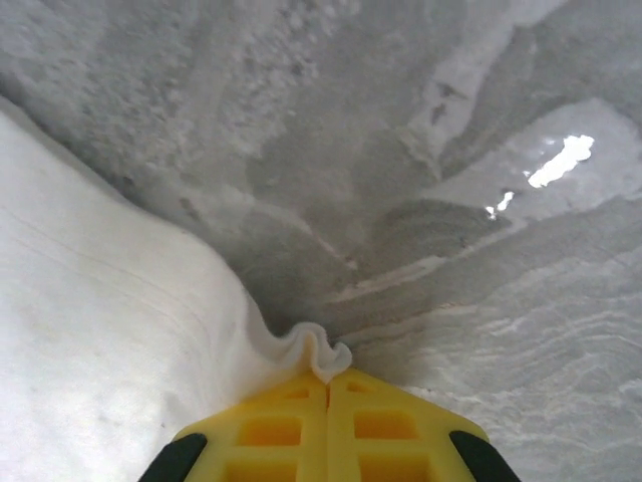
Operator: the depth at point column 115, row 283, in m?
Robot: 0.081 meters.
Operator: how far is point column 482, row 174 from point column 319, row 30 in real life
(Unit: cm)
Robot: 3.7 centimeters.
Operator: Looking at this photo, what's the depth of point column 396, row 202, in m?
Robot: 0.073 meters.
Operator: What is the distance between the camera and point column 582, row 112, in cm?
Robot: 6.4 centimeters.
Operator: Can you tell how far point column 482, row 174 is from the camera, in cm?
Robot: 6.9 centimeters.
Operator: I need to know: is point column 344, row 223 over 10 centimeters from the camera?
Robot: Nope.
